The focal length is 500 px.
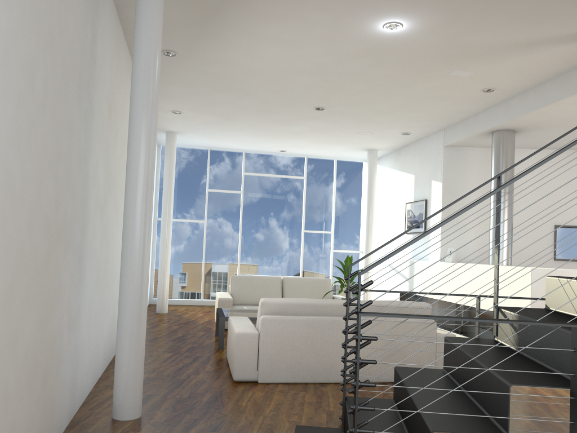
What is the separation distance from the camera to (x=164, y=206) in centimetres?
660

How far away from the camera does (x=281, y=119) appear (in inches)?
227

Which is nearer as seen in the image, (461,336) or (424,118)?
(461,336)

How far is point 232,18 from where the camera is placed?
3287mm

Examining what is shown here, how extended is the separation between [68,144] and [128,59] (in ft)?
6.53

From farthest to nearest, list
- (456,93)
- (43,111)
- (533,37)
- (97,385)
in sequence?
(456,93) > (533,37) > (97,385) > (43,111)

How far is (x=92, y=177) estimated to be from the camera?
2740 mm

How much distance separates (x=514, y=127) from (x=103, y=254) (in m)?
3.96

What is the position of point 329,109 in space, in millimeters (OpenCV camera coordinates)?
(433, -1269, 5290)

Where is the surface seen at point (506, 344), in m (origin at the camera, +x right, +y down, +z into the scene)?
(1.02, 0.54, 2.34)

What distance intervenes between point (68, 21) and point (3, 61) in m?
0.78

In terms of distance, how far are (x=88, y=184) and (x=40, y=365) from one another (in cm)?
106

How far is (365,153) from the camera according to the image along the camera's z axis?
750 centimetres

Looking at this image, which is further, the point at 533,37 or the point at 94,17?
the point at 533,37

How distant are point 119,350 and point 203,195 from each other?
5.33 meters

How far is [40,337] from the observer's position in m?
1.90

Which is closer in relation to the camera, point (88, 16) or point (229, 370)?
point (88, 16)

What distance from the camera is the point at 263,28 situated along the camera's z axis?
341 cm

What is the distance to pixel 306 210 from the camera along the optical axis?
26.5 feet

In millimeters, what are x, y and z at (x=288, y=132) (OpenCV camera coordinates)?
(-4, -1244, 6384)

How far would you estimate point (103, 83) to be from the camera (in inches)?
115

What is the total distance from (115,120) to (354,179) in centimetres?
533

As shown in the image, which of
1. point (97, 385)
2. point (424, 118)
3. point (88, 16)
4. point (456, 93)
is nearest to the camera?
point (88, 16)
